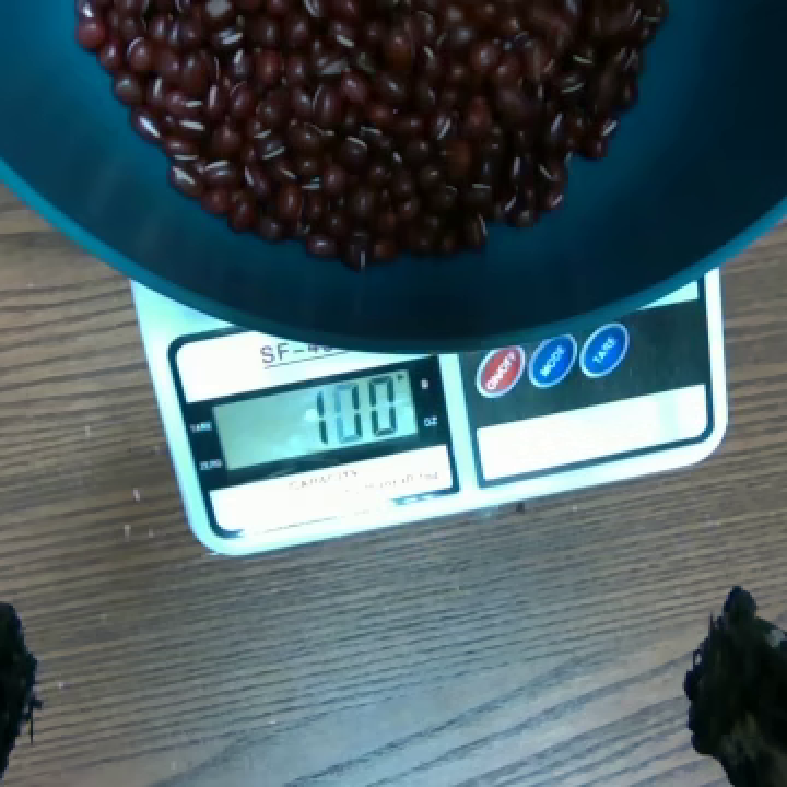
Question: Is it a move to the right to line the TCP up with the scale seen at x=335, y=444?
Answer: no

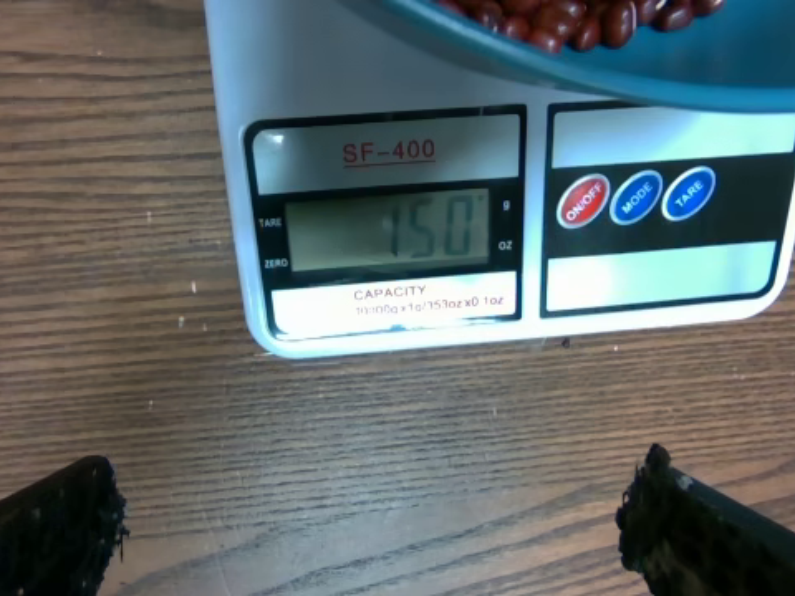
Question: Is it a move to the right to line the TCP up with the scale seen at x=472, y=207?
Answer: yes

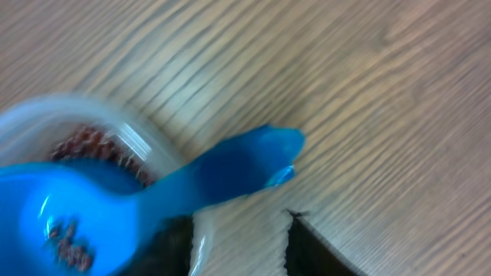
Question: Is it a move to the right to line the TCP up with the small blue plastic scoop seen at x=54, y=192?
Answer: no

